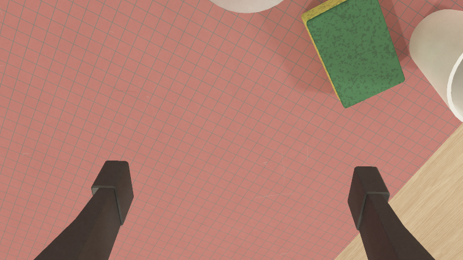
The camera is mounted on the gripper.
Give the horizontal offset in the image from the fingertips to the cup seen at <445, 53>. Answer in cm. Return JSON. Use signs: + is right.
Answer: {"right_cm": 15.5}
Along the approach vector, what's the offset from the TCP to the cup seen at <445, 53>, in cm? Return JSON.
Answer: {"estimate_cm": 17.0}
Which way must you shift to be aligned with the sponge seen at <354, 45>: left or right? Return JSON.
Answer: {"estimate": "right"}
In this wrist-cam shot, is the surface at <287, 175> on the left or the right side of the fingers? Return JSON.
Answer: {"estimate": "right"}
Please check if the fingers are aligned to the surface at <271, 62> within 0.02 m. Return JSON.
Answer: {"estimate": false}
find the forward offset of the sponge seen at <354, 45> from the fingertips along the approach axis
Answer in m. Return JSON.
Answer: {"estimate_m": 0.213}
